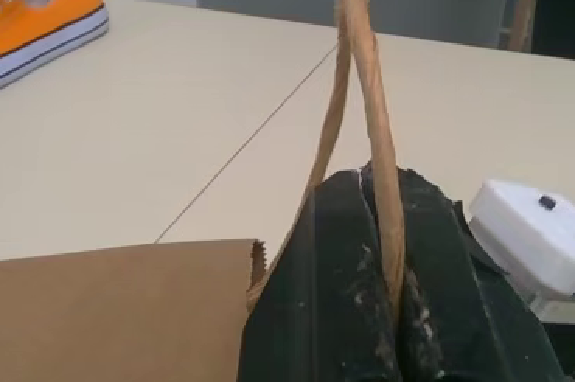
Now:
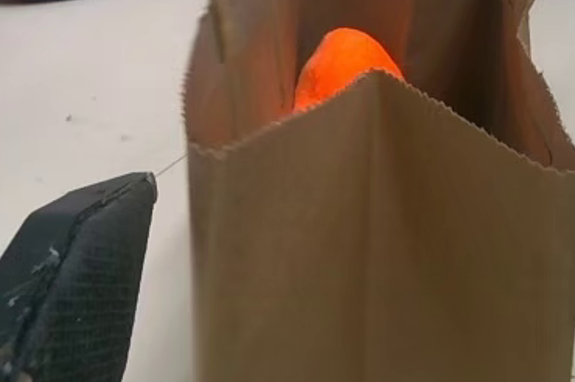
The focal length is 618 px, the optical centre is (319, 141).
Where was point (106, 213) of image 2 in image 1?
on the gripper
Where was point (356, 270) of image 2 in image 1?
out of view
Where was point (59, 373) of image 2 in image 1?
on the gripper
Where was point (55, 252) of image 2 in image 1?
on the gripper
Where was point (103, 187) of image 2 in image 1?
on the gripper
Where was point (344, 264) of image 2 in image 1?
out of view
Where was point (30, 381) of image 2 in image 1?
on the gripper
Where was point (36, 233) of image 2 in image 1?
on the gripper
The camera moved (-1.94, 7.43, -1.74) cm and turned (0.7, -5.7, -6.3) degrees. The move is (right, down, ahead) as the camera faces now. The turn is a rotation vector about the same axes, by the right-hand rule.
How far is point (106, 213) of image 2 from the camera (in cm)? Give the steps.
Same point in image 1: it moves with the camera, so can't triangulate
Depth: about 8.0 cm
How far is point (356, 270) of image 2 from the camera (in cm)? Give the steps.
Same point in image 1: out of view, so can't triangulate
Depth: about 13.2 cm
